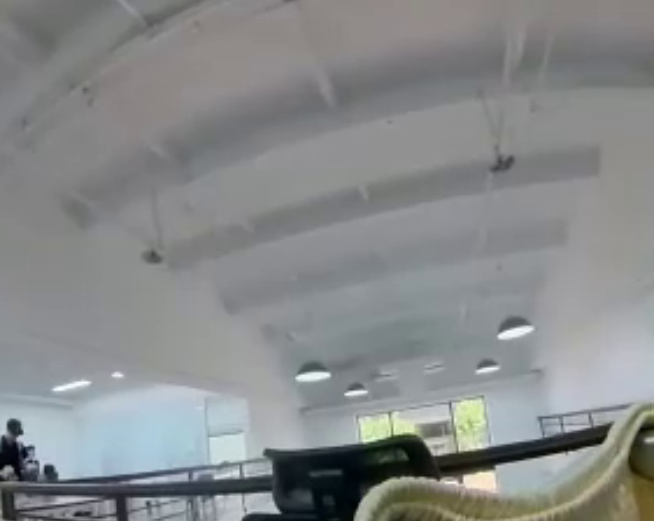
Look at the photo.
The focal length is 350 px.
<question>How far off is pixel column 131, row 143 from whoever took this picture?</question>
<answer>3.07 m</answer>
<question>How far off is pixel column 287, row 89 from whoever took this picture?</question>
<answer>2.91 m</answer>
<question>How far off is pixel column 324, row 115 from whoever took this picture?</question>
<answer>3.12 m</answer>
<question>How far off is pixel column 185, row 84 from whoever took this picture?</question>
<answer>2.69 m</answer>
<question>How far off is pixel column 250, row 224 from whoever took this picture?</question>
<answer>4.58 m</answer>
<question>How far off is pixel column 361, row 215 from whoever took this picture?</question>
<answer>4.34 m</answer>
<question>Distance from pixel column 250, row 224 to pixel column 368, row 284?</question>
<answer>2.17 m</answer>
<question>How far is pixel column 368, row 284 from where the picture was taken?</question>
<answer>5.70 m</answer>
